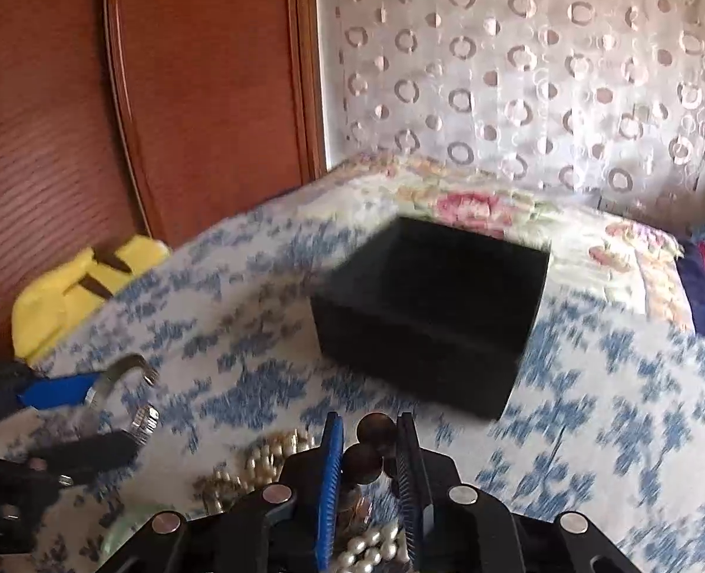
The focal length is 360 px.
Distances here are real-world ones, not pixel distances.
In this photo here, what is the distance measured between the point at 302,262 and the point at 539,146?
188.7 cm

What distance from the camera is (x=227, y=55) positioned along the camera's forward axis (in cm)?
89.0

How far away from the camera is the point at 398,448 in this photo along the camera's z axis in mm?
99

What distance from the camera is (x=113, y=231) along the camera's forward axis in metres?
0.780

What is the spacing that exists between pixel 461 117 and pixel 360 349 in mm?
2016

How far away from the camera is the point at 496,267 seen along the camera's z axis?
0.869 ft

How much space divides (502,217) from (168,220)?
992 mm

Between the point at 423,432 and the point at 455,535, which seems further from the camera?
the point at 423,432

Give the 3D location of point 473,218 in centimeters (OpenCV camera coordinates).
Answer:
(37.0, -21.7, 106.9)

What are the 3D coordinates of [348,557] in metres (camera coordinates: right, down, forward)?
(-0.003, 0.122, 0.131)

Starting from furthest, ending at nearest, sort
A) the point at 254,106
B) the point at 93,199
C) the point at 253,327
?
the point at 254,106 > the point at 93,199 > the point at 253,327

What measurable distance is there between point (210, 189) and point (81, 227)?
1.365 feet

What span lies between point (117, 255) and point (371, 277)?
552mm

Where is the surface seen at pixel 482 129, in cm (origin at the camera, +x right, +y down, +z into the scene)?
(71.4, -91.1, 182.6)

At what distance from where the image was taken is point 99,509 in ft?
0.498

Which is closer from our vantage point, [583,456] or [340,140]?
[583,456]

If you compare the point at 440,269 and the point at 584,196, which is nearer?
the point at 440,269

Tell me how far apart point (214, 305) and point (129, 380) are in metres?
0.102

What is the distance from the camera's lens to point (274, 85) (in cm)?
111.4

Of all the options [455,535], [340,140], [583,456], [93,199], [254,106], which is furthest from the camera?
[340,140]

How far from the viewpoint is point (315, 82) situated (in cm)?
204.7

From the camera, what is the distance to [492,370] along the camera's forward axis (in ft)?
0.558

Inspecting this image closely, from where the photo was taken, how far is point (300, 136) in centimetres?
132.2
